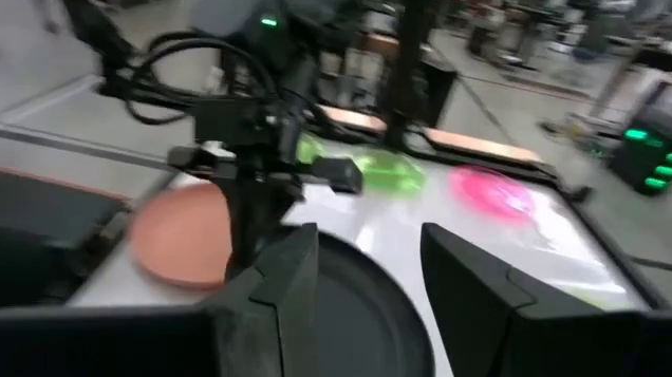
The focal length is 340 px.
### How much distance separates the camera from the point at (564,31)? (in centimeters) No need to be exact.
475 centimeters.

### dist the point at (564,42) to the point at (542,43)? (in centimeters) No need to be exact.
28 centimeters.

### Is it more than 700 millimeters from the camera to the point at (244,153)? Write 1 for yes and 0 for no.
0

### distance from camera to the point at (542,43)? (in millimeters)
4970 millimeters.

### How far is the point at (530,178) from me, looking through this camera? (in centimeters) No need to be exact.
75 centimeters.

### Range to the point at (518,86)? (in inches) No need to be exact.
190 inches.

